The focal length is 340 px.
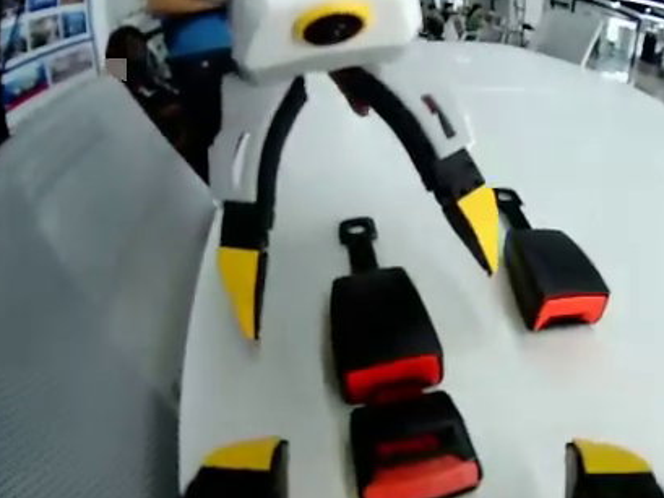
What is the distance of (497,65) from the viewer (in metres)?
0.829

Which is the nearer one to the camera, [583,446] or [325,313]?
[583,446]

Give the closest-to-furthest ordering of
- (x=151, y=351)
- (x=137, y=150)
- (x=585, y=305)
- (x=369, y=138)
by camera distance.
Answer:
1. (x=585, y=305)
2. (x=151, y=351)
3. (x=137, y=150)
4. (x=369, y=138)

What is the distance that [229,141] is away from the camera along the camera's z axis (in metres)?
0.156

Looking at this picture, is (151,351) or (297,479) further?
(151,351)

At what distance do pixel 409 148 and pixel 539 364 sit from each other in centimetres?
13.5

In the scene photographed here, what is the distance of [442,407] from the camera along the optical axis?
0.126 metres

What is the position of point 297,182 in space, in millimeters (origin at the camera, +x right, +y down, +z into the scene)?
(-37, -70, 356)

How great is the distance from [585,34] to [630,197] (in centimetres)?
133.5

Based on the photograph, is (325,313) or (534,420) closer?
(534,420)

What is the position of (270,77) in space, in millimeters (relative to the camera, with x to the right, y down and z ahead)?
(-30, -75, 135)

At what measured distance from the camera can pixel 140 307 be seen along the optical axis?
0.216 meters

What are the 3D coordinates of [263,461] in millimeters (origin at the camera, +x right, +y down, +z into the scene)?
(-24, 62, 88)

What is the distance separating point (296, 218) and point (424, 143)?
164 mm

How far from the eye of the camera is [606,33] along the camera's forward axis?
124.31 inches

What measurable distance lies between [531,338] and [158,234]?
287mm

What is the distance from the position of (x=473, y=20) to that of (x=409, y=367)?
19.261 feet

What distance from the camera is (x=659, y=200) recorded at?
0.249 m

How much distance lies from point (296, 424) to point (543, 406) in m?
0.127

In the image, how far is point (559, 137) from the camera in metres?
0.382

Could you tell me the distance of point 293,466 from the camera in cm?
14.1

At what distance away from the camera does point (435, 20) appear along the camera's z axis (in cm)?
431.7

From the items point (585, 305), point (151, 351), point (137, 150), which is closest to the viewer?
point (585, 305)
